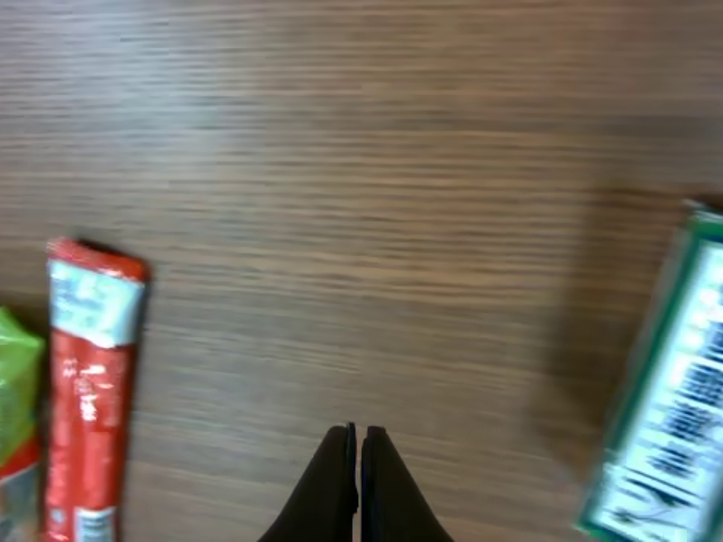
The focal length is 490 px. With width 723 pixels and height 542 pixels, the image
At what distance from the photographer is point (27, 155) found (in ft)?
0.547

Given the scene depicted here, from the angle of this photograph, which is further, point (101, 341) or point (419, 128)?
point (101, 341)

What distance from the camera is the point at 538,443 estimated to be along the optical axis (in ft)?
0.530

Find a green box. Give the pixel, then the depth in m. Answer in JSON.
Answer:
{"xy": [701, 399], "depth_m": 0.119}

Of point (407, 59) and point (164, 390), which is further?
point (164, 390)

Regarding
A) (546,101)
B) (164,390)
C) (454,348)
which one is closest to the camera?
(546,101)

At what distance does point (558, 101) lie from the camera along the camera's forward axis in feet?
0.424

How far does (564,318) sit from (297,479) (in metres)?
0.115

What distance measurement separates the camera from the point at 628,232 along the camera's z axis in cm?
13.5

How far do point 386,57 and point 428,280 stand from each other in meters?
0.066

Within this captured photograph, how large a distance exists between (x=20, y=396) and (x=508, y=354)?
0.601 feet

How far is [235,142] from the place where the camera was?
150mm

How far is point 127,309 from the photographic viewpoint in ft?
0.556

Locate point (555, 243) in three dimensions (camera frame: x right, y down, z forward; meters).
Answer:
(0.056, -0.008, 0.140)

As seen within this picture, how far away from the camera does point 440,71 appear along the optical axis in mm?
133

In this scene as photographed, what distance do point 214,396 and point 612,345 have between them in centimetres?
13.7

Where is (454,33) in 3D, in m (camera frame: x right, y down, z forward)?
(0.025, -0.063, 0.129)

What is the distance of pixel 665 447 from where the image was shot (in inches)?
4.94
